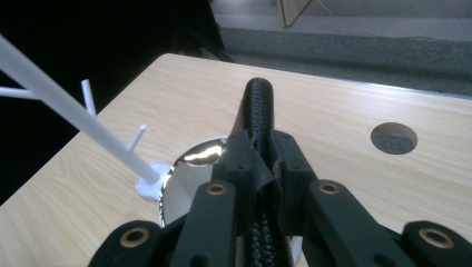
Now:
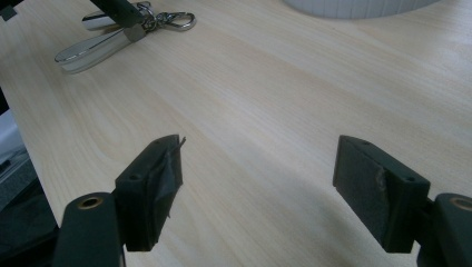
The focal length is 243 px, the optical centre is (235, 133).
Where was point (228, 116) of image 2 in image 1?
out of view
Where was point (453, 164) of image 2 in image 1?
out of view
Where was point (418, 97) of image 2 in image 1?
out of view
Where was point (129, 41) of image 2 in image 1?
out of view
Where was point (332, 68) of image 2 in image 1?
out of view
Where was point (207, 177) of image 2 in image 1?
out of view
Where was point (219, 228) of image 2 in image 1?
out of view
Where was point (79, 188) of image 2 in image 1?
out of view
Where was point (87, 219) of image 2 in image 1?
on the gripper
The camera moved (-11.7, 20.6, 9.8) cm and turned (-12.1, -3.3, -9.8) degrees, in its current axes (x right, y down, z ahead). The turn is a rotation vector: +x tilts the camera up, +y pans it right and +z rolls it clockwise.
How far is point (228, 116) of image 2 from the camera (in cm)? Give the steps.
In image 1: out of view, so can't triangulate
Depth ~ 17.1 cm
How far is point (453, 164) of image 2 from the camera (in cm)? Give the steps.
In image 1: out of view, so can't triangulate
Depth ~ 12.2 cm
